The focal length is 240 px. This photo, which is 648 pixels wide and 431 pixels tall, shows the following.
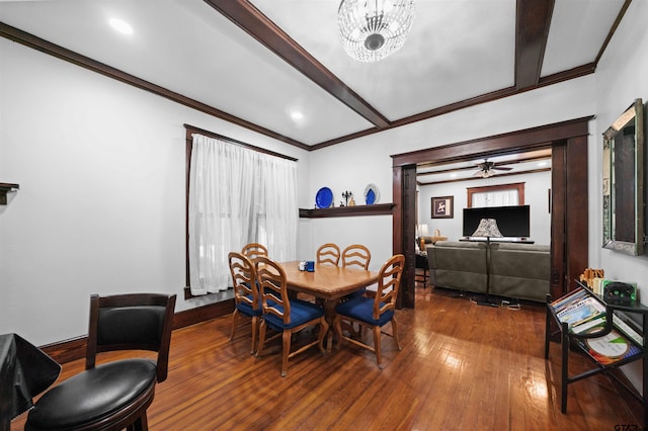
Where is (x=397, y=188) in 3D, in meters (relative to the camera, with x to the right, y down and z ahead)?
(1.06, -0.39, 3.52)

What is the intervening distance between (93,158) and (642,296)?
4.35 meters

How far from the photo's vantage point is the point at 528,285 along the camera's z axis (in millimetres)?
3562

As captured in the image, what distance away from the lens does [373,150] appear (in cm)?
386

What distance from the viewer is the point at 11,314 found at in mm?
1910

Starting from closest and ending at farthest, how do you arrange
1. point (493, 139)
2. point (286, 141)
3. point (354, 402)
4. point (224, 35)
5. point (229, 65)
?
point (354, 402) → point (224, 35) → point (229, 65) → point (493, 139) → point (286, 141)

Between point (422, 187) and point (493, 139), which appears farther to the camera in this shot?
point (422, 187)

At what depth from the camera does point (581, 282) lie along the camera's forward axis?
201 centimetres

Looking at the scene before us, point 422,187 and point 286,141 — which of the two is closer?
point 286,141

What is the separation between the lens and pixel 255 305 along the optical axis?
2.26 m

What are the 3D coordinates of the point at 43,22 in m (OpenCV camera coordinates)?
(-2.13, -1.46, 1.86)

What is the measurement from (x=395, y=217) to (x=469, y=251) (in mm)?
1500

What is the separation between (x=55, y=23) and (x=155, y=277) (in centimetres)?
230

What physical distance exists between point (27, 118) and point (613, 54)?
184 inches

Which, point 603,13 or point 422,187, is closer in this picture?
point 603,13

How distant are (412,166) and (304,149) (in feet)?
6.72

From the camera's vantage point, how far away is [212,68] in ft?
7.78

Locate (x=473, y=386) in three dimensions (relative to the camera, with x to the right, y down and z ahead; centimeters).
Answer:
(110, 126, 179)

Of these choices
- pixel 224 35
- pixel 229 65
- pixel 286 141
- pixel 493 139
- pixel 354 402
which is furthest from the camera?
pixel 286 141

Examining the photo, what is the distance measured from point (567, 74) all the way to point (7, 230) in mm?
5062

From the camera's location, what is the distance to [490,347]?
2357mm

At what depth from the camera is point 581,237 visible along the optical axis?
2326 millimetres

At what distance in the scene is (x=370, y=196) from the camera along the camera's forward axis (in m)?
3.85
